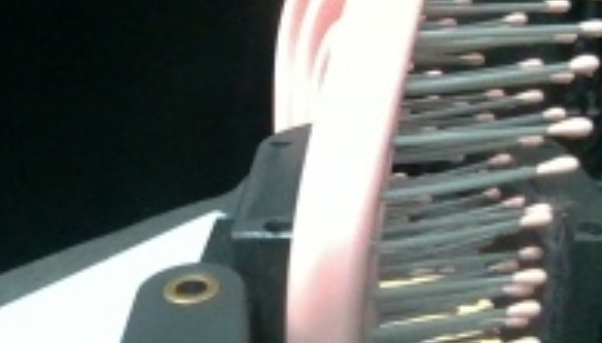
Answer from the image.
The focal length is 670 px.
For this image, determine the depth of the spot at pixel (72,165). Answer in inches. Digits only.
51.8
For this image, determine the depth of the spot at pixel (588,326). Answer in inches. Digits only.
3.0
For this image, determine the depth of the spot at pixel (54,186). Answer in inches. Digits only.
51.4
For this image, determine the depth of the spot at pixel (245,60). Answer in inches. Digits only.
59.9
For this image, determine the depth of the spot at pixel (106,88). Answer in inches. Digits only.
51.3
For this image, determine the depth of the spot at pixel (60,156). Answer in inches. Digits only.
50.7
